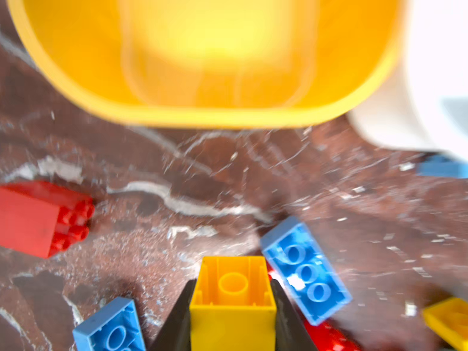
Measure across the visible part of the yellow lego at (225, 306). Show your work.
Physical size ≈ 3.2 cm
Edges: (189, 306), (276, 306)
Size in the image = 276 − 189 = 87 px
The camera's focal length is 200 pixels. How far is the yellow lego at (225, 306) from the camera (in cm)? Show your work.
Depth = focal length × physical size / size in the image = 200 × 3.2 / 87 = 7.4 cm
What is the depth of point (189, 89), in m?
0.142
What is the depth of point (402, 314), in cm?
17.1
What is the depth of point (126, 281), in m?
0.155
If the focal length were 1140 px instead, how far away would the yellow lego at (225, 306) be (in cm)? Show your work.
Depth = focal length × physical size / size in the image = 1140 × 3.2 / 87 = 41.9 cm
